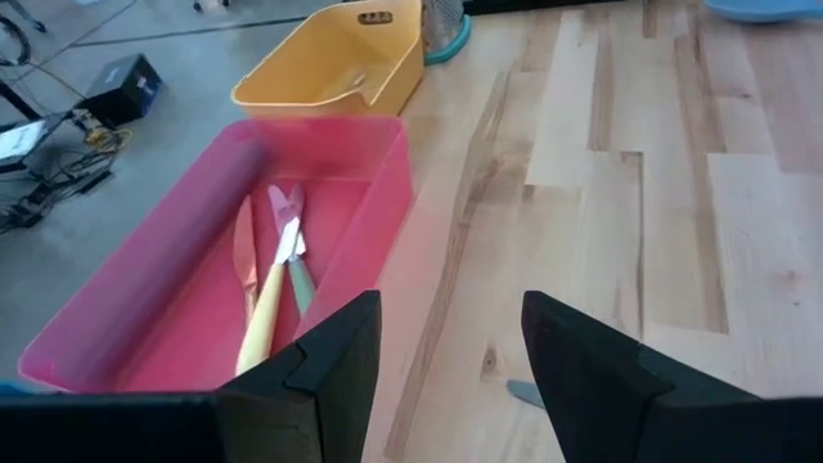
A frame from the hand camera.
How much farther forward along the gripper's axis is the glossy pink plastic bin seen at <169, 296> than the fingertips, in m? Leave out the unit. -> 0.211
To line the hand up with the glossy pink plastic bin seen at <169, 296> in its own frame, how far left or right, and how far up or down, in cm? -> left by 21.7 and down by 11.1
